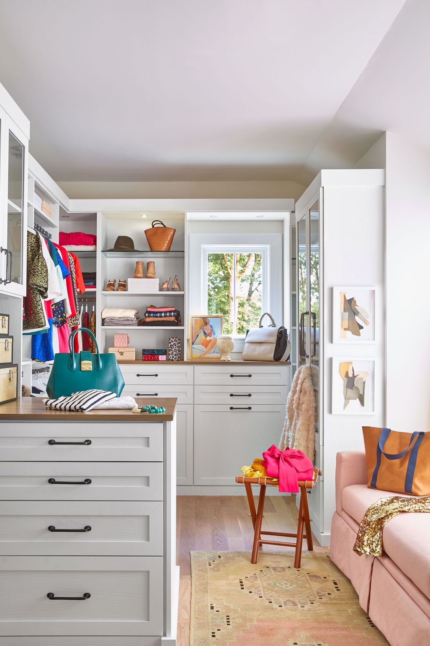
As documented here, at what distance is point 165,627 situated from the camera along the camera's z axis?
1900 millimetres

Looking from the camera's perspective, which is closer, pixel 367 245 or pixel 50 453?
pixel 50 453

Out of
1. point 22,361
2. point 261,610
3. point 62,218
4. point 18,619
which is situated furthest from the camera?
point 62,218

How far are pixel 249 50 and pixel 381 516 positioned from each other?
7.17ft

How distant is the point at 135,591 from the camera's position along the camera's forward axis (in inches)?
74.5

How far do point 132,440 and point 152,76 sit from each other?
1886 mm

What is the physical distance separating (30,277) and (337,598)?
7.38 ft

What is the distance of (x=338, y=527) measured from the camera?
104 inches

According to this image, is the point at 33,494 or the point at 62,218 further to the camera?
the point at 62,218

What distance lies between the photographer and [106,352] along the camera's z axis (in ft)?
14.3

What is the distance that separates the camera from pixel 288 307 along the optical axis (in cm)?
435

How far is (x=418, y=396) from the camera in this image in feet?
10.1

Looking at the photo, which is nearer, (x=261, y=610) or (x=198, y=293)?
(x=261, y=610)

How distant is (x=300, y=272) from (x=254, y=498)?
70.6 inches

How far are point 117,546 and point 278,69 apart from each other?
233 cm

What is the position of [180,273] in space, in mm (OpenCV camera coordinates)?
(-304, -446, 4555)

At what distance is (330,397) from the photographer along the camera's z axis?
307cm

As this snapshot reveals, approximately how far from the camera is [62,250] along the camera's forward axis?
3.51 m

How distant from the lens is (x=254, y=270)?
4.57 meters

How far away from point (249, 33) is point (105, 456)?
1.90 metres

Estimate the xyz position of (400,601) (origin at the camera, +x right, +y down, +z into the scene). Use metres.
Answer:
(0.68, 1.02, 1.87)

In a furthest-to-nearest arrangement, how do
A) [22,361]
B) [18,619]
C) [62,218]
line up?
[62,218], [22,361], [18,619]

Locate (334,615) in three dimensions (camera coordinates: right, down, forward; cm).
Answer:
(52, 128, 222)
